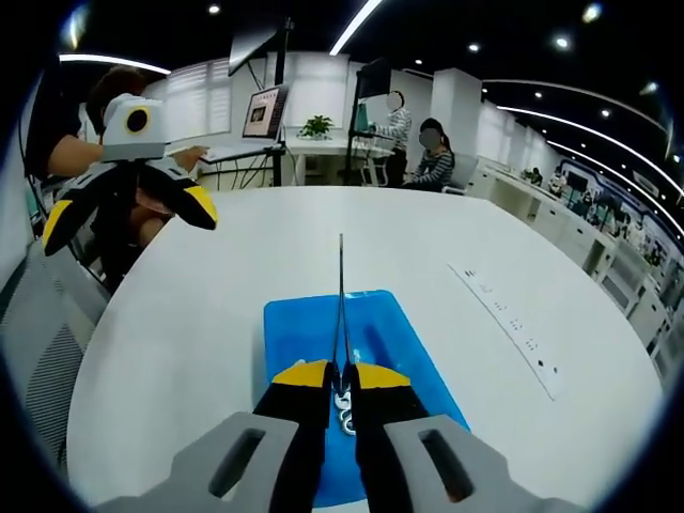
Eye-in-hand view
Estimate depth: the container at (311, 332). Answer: Somewhere near 21.5 cm.
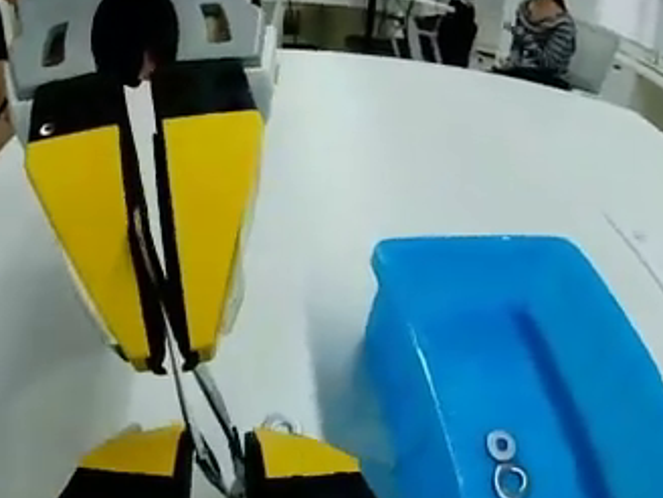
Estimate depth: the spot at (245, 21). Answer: Somewhere near 10.4 cm.
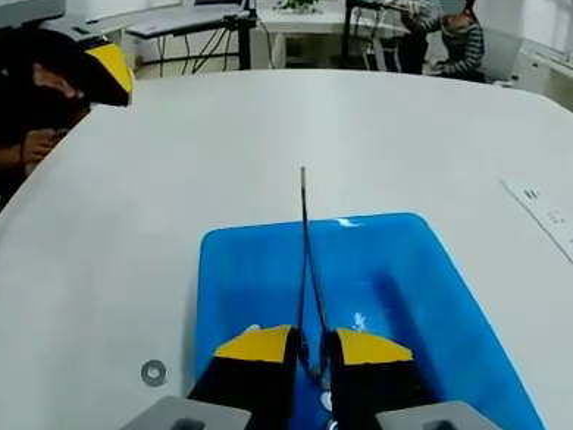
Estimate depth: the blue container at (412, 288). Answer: Somewhere near 16.7 cm.
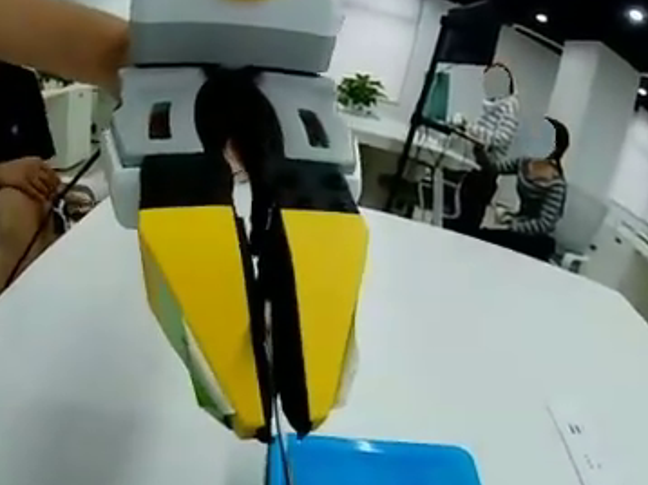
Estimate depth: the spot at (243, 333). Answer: Somewhere near 6.5 cm.
